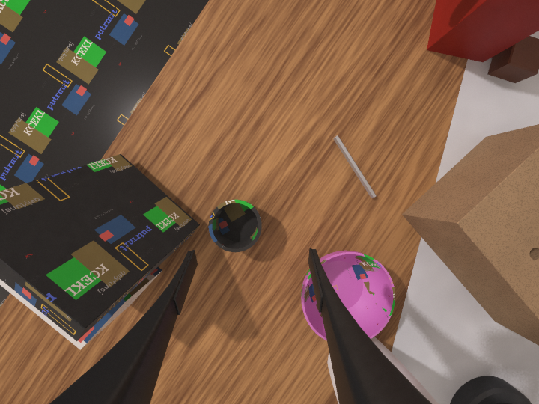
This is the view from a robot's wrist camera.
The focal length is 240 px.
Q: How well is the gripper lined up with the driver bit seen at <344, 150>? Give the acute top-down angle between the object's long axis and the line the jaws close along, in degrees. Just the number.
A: 57
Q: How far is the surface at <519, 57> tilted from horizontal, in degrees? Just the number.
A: 0
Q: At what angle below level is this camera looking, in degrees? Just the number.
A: 86
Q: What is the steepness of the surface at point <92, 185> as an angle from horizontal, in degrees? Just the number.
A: 58
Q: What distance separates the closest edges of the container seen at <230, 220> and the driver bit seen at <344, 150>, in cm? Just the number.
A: 11.1
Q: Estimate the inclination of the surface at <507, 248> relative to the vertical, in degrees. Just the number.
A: 90
